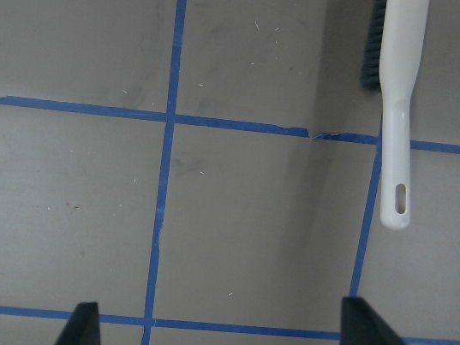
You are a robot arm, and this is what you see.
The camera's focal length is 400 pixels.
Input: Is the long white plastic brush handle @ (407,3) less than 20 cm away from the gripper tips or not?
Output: No.
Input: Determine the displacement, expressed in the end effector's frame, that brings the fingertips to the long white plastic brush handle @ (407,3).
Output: Right: 18.8 cm, up: 18.5 cm, forward: 22.7 cm.
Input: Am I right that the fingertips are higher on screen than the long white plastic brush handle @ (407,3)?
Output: No.
